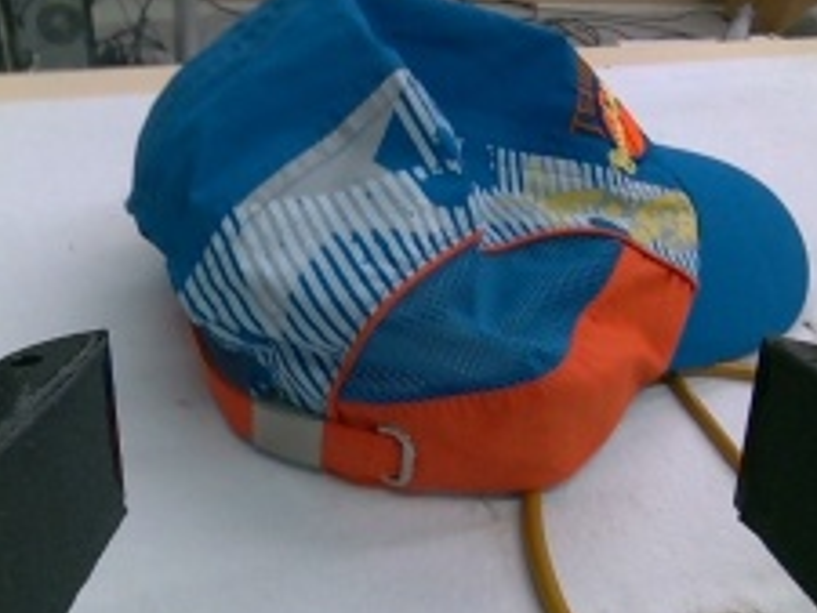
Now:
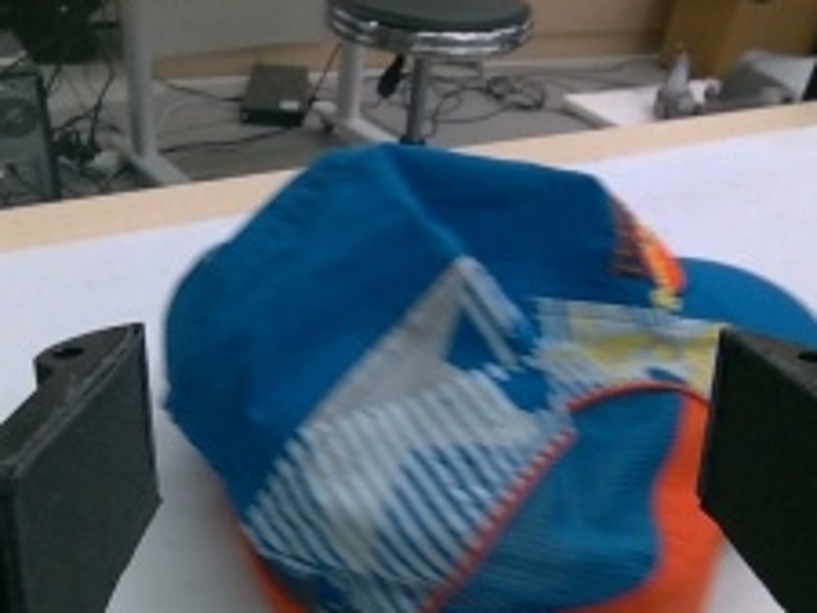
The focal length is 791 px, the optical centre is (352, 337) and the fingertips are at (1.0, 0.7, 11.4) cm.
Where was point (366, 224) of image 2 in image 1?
[315, 35]
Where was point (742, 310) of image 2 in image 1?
[706, 187]
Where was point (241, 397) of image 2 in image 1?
[187, 182]
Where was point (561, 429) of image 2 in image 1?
[471, 225]
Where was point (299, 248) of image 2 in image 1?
[253, 57]
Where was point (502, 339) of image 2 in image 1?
[428, 144]
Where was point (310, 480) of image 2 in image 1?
[237, 251]
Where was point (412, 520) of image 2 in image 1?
[322, 288]
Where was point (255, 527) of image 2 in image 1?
[189, 296]
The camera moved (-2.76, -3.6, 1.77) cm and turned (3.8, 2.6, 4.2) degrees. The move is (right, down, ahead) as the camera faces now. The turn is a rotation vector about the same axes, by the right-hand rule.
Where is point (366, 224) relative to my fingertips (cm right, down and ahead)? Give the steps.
Same point in image 1: (315, 35)
Lens distortion: small
Without the rotation = (315, 35) rotated by (-3.8, -2.6, -4.2) degrees = (260, 97)
Shift in y = 97 - 224 = -127 px
Pixels from centre = 97 - 337 = -240 px
Depth = (focal length * move down - pixels from centre * move ahead) / shift = (791 * (-3.6) - (-240) * 1.77) / (-127) = (-2847.6 - (-424.8)) / (-127) = -2422.8 / (-127) = 19.1 cm
Right of the camera = (x - centre x) * depth / focal length = (366 - 352) * 19.1 / 791 = 0.3 cm
Down from the camera = (y - centre y) * depth / focal length = (224 - 337) * 19.1 / 791 = -2.7 cm
Offset = (right, down, depth) - fingertips = (0.3, -2.7, 19.1) - (1.0, 0.7, 11.4) = (-0.7, -3.4, 7.7) cm
Between the fingers? no
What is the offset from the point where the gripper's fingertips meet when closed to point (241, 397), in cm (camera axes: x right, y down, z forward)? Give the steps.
Same point in image 1: (187, 182)
Lens distortion: small
Without the rotation = (187, 182) rotated by (-3.8, -2.6, -4.2) degrees = (142, 248)
Shift in y = 248 - 397 = -149 px
Pixels from centre = 248 - 337 = -89 px
Depth = (focal length * move down - pixels from centre * move ahead) / shift = (791 * (-3.6) - (-89) * 1.77) / (-149) = (-2847.6 - (-157.53)) / (-149) = -2690.07 / (-149) = 18.1 cm
Right of the camera = (x - centre x) * depth / focal length = (241 - 352) * 18.1 / 791 = -2.5 cm
Down from the camera = (y - centre y) * depth / focal length = (397 - 337) * 18.1 / 791 = 1.4 cm
Offset = (right, down, depth) - fingertips = (-2.5, 1.4, 18.1) - (1.0, 0.7, 11.4) = (-3.5, 0.7, 6.7) cm
Between the fingers? no
